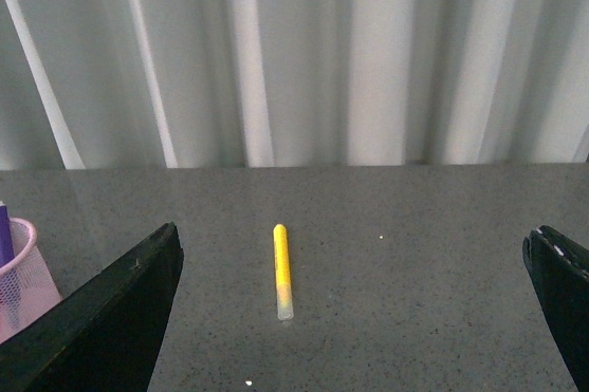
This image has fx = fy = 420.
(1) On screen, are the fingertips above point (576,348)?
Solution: Yes.
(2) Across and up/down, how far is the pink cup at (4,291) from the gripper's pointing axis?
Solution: Move 25.9 centimetres to the left and 20.4 centimetres down.
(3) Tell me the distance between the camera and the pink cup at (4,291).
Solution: Roughly 33.9 centimetres from the viewpoint.
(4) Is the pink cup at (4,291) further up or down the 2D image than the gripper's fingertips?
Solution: In the 2D image, the pink cup at (4,291) appears further down.
